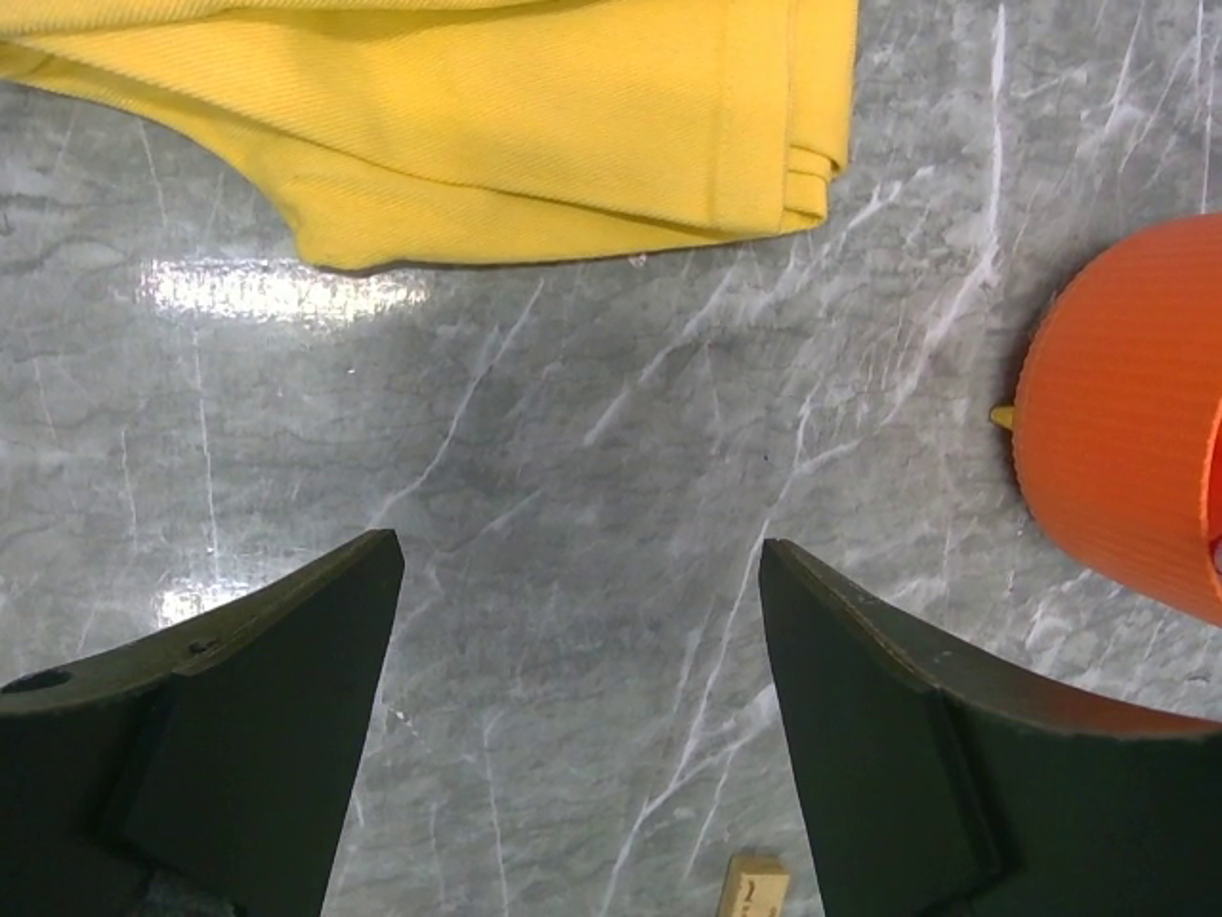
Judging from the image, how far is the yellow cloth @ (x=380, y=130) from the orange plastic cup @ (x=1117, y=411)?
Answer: 24.7 cm.
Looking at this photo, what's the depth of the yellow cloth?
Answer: 21.3 cm.
